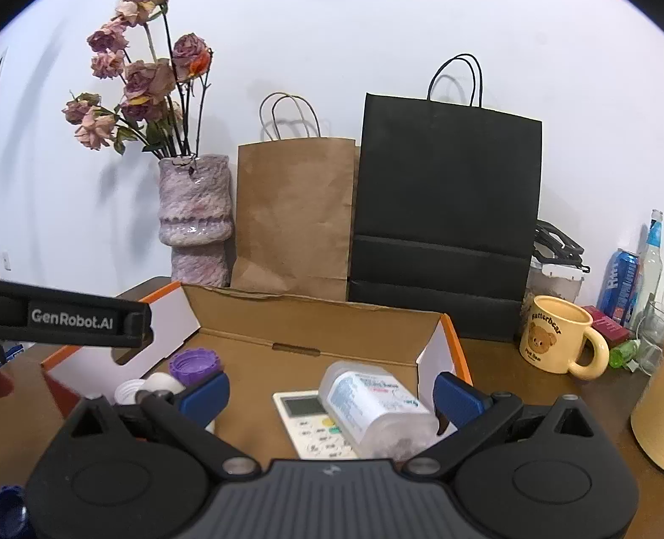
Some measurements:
larger camera distance the surface at (315,492) or the surface at (109,177)	the surface at (109,177)
the surface at (472,234) vs the surface at (525,415) nearer camera	the surface at (525,415)
est. distance the surface at (489,423) to the surface at (109,177)	0.864 metres
the surface at (489,423) range from camera	0.067 metres
